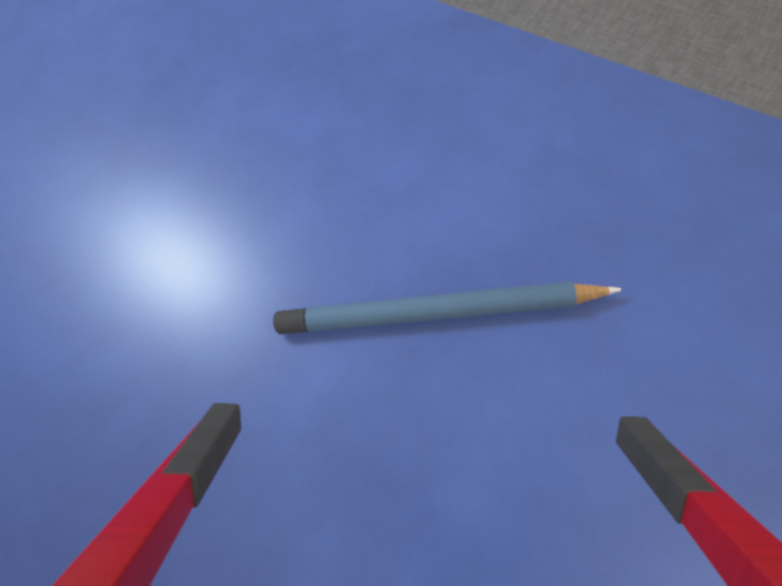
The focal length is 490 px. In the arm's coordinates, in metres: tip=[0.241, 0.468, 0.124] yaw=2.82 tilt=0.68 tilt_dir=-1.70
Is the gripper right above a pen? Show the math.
Pen: pixel (438, 307)
Where the gripper would land if it went straight down: (442, 450)
Gap right in the picture ≈ -0.001 m
Gap up in the picture ≈ 0.057 m
Picture right, in the arm's axes = (cos(yaw), sin(yaw)) = (cos(2.82), sin(2.82)) = (-0.949, 0.316)
Picture up, in the arm's axes = (-sin(yaw), cos(yaw)) = (-0.316, -0.949)
Move = gap right × picture right + gap up × picture up = -0.001 × (-0.949, 0.316) + 0.057 × (-0.316, -0.949) = (-0.017, -0.054) m
Target = tip + move = (0.241, 0.468) + (-0.017, -0.054) = (0.224, 0.414) m
Length of the move = √((-0.017)² + (-0.054)²) = 0.057 m
Lined up (within 0.02 m)? 0.057 ≥ 0.02, so no
